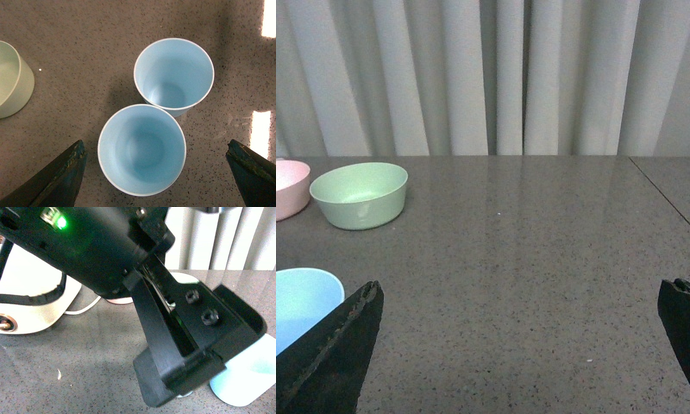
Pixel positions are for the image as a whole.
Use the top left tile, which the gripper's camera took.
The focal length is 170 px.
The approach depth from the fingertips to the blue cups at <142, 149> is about 3.5 in.
